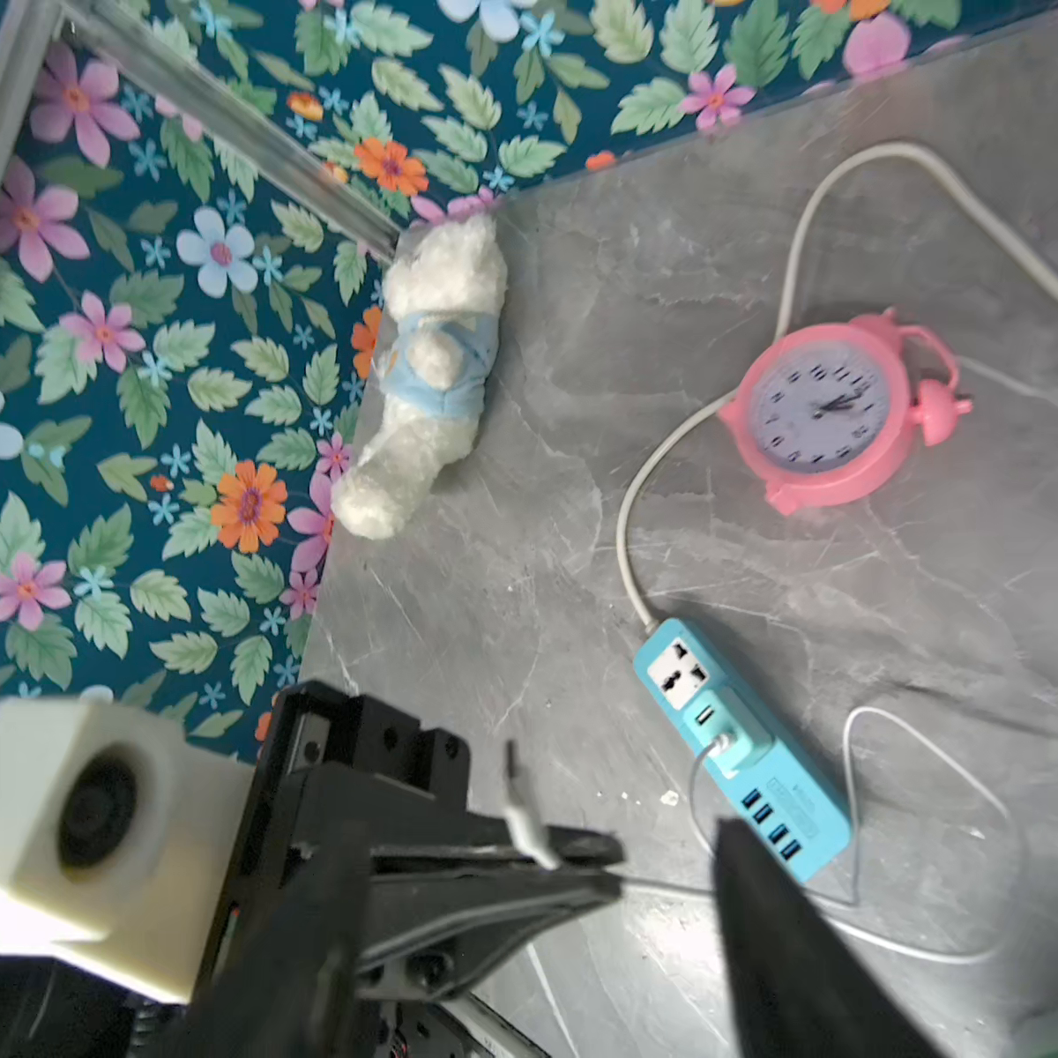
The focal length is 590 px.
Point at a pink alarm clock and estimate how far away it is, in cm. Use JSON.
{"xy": [823, 416], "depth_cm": 37.2}
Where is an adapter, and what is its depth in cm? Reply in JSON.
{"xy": [770, 777], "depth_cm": 35.4}
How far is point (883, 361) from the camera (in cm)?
35.6
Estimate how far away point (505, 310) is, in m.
0.629
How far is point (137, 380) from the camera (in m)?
0.614
